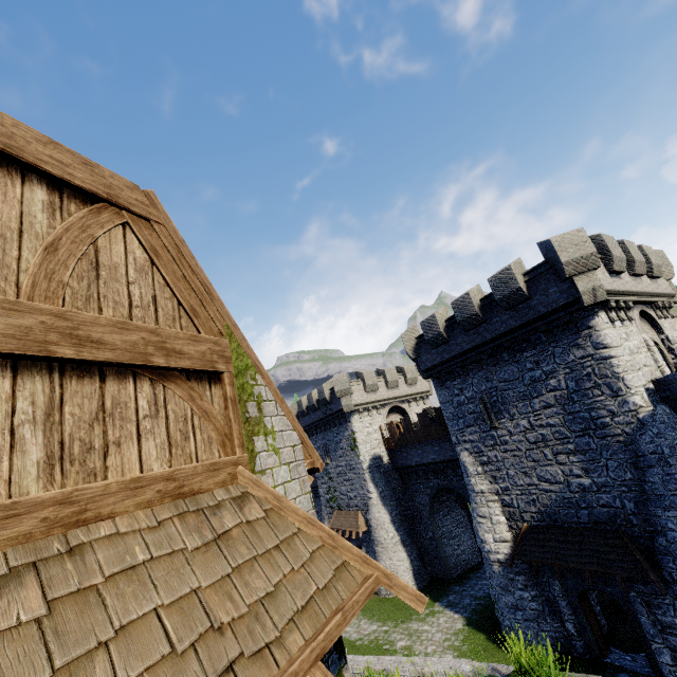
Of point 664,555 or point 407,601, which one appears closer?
point 407,601

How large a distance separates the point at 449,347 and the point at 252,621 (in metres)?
18.9

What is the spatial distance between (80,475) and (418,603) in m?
3.09

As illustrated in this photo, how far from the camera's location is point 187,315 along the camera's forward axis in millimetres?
3564

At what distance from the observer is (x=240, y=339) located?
398 centimetres

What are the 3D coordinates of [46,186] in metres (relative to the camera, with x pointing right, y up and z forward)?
(-2.42, 1.26, 2.80)

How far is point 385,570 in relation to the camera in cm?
324

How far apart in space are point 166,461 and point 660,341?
896 inches

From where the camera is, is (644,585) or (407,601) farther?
(644,585)

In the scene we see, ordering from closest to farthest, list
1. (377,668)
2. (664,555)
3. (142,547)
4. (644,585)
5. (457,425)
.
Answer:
(142,547)
(377,668)
(664,555)
(644,585)
(457,425)

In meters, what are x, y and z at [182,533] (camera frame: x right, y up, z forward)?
(-1.13, -1.42, 2.46)

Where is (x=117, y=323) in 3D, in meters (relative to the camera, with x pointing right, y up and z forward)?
(-1.82, 0.13, 2.79)

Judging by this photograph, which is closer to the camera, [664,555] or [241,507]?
[241,507]

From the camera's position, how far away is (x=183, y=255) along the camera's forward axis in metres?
3.71

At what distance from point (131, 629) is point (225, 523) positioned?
3.08 ft

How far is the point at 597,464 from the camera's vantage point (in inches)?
559

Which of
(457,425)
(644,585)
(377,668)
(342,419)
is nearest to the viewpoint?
(377,668)

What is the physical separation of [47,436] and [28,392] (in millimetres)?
307

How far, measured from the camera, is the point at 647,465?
12727 mm

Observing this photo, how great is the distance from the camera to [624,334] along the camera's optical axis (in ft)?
47.3

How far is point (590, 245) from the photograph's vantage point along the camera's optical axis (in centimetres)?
1384

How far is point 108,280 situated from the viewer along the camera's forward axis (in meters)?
2.96

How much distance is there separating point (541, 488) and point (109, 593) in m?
18.9
